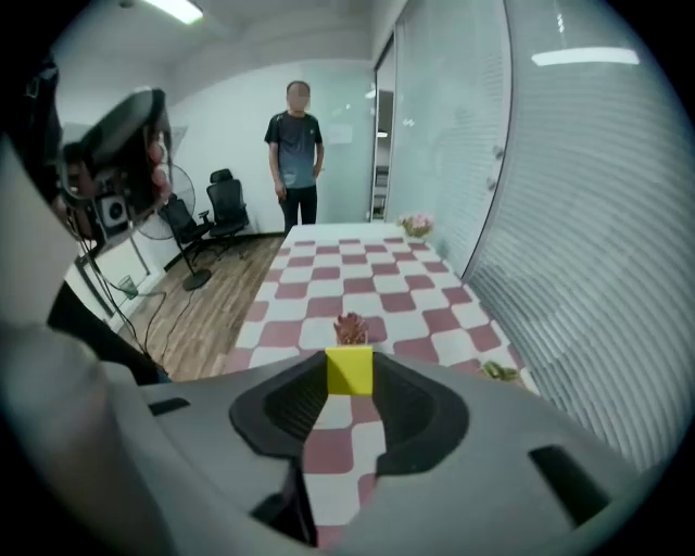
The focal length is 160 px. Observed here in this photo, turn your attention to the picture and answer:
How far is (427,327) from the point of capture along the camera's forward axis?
13.00 inches

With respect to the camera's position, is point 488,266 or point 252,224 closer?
point 488,266

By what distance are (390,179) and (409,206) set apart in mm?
505

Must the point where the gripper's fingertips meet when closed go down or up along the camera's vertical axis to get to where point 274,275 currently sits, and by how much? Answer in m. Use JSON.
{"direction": "up", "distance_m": 0.053}

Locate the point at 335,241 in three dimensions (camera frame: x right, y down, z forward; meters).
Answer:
(-0.055, -0.137, 0.652)

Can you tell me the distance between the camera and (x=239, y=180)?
2117mm

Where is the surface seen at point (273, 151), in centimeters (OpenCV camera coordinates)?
(-64.2, -105.5, 112.4)

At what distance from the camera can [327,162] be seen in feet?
6.465

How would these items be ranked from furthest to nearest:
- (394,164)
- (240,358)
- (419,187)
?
(394,164)
(419,187)
(240,358)

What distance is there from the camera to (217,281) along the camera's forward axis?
1.823 metres

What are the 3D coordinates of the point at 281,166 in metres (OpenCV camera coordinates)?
(-0.592, -0.963, 1.236)

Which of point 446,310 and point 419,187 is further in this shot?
point 419,187

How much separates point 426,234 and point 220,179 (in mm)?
3081

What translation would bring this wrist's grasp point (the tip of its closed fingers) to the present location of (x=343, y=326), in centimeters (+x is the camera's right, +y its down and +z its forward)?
(-0.1, 3.0, 15.2)

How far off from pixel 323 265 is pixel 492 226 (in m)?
0.559

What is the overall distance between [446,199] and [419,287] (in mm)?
472

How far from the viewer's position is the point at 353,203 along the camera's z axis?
7.738 feet

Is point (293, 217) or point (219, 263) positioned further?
point (219, 263)

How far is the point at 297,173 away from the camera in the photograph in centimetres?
128.9

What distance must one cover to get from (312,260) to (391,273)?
26.2 cm

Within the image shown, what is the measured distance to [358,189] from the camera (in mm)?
2241

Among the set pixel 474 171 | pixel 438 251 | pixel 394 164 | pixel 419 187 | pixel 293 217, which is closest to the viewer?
pixel 474 171

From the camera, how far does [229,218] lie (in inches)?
91.19

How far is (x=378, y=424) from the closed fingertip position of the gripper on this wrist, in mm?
195

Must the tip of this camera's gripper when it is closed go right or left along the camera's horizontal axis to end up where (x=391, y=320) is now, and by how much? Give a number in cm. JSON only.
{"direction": "right", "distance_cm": 10.2}

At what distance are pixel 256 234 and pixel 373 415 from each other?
319.5 cm

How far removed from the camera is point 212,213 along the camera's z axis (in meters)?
2.391
